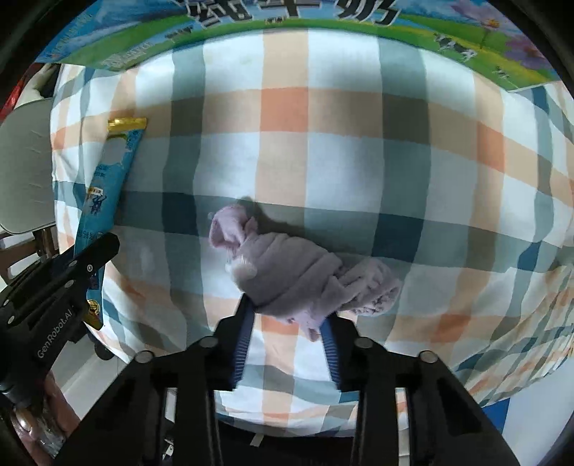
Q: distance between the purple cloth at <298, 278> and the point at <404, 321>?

The segment joining the purple cloth at <298, 278> and the point at <404, 321> has a length of 10.0 cm.

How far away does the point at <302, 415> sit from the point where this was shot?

From the viewpoint of this photo, the point at <302, 415> is 19.4 cm away.

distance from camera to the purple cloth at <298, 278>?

Relative to the camera, the purple cloth at <298, 278> sits at a depth of 11.3 cm.

